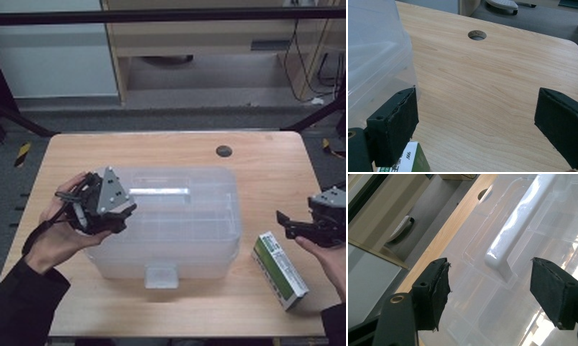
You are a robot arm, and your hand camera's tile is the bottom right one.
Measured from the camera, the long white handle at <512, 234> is 104 mm away.
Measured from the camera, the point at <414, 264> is 1552 mm away.
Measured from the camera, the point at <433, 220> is 1695 mm away.
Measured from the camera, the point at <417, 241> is 1701 mm away.
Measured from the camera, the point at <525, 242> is 342 mm away.
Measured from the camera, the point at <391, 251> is 1866 mm away.
